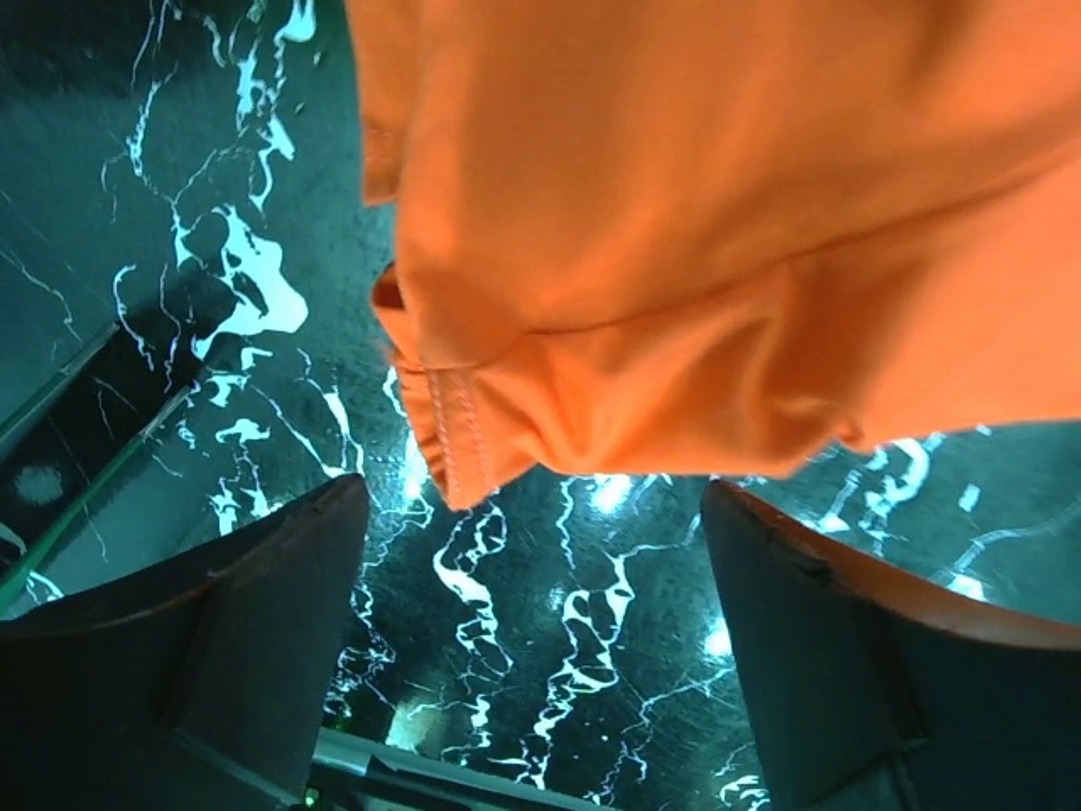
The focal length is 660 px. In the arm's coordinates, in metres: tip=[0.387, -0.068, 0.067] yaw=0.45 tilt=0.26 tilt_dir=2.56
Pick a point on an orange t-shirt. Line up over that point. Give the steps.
Orange t-shirt: pixel (711, 237)
Going straight down, the gripper lands at: (551, 417)
Error right in the picture ≈ 0.034 m
Error up in the picture ≈ 0.049 m
Picture right, in the arm's axes = (cos(yaw), sin(yaw)) = (cos(0.45), sin(0.45)) = (0.900, 0.435)
Picture up, in the arm's axes = (-sin(yaw), cos(yaw)) = (-0.435, 0.900)
Move = error right × picture right + error up × picture up = 0.034 × (0.900, 0.435) + 0.049 × (-0.435, 0.900) = (0.009, 0.059) m
Target = tip + move = (0.387, -0.068) + (0.009, 0.059) = (0.396, -0.009) m
Length of the move = √(0.009² + 0.059²) = 0.060 m
Lined up before moving (within 0.02 m)? 0.060 ≥ 0.02, so no
